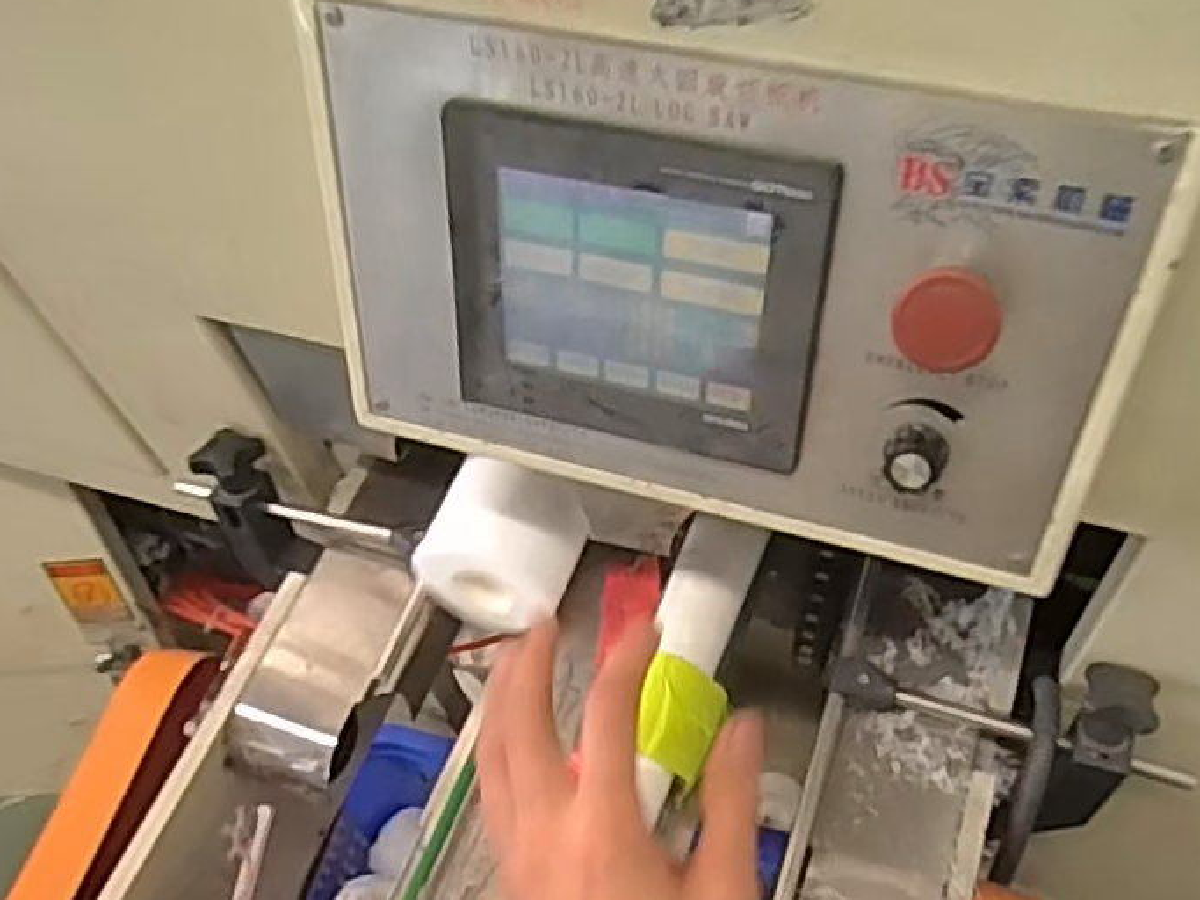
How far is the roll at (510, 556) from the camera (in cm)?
72.0
